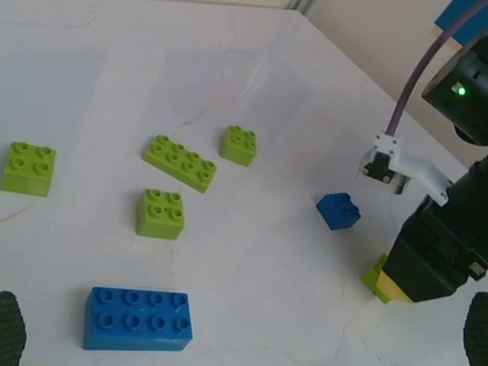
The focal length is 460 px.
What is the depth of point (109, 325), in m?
0.266
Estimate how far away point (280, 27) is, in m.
0.774
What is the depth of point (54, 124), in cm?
38.6
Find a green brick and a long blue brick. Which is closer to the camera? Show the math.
Green brick: at (373, 274), depth ≈ 42.3 cm
Long blue brick: at (137, 317), depth ≈ 27.7 cm
Depths: 27.7 < 42.3
Closer: long blue brick
